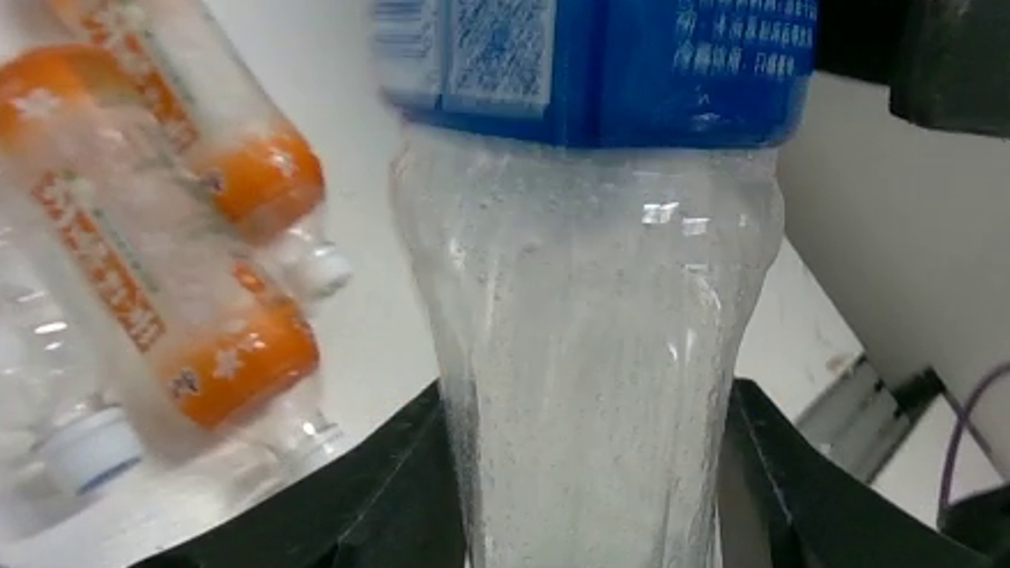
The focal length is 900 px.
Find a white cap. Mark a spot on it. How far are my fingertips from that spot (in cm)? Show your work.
Where the fingertips would meet: at (594, 398), depth ≈ 14.9 cm
White cap: at (100, 447), depth ≈ 32.7 cm
Ahead = object depth - fingertip depth = 32.7 - 14.9 = 17.8 cm
Right of the fingertips ≈ -18.9 cm
Down from the fingertips ≈ 3.8 cm
Total distance = √(ahead² + right² + down²) = √(17.8² + (-18.9)² + 3.8²) = 26.2 cm
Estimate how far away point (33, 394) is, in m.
0.35
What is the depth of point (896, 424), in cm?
78.5
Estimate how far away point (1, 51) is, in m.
0.42
